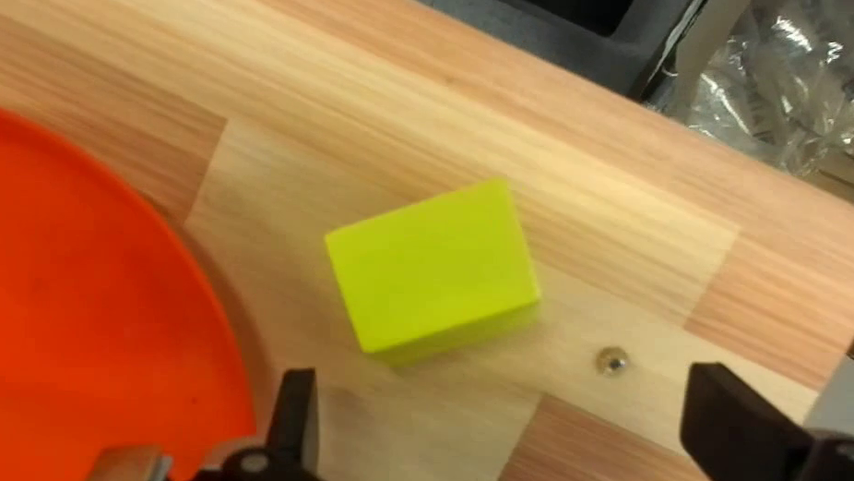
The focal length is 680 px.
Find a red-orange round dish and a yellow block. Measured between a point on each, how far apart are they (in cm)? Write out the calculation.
Red-orange round dish: pixel (17, 340), depth ≈ 19.7 cm
Yellow block: pixel (432, 266), depth ≈ 14.9 cm
Difference across the image ≈ 11.9 cm
Depth difference = 19.7 - 14.9 = 4.8 cm
Total distance = √(difference across the image² + depth difference²) = √(11.9² + 4.8²) = 12.8 cm
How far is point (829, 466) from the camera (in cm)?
11.4
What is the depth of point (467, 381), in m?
0.19
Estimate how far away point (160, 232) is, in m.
0.18
